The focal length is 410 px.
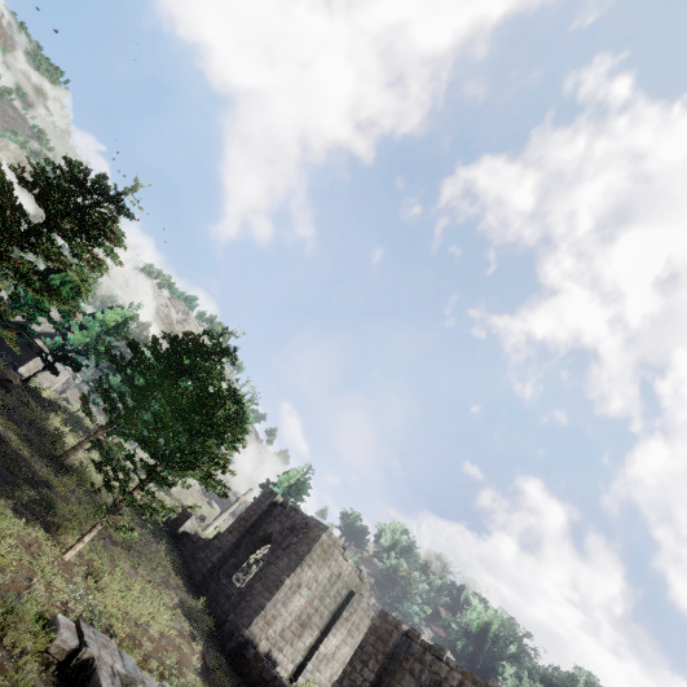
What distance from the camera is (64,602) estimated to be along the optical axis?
1100 cm

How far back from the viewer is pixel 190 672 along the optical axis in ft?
44.0

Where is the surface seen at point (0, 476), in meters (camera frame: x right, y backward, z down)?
(-11.79, -14.32, 4.64)

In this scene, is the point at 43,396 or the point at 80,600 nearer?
the point at 80,600

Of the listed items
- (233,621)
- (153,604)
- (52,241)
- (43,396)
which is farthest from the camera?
(43,396)

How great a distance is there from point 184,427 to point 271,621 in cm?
1071

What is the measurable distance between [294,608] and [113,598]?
997cm

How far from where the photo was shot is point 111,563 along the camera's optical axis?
15.4 m

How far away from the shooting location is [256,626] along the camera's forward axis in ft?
60.6

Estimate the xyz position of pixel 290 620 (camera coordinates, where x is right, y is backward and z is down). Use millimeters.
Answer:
(-2644, -20178, 13885)

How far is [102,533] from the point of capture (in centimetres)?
1675

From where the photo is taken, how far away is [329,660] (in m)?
22.3

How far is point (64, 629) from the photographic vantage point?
9140mm

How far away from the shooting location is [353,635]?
2353 cm

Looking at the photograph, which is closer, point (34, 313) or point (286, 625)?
point (286, 625)

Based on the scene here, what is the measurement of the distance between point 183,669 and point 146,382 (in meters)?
13.7

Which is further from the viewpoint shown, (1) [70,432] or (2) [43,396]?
(2) [43,396]

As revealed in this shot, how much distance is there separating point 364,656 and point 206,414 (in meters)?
11.2

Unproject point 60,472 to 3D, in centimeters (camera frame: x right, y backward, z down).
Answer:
(-1360, -1994, 629)

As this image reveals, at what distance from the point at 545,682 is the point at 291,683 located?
40.5 m

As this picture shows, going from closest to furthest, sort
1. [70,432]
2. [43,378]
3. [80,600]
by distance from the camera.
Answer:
[80,600]
[70,432]
[43,378]

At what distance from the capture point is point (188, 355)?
2366cm

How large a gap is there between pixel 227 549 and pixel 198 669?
8.57m
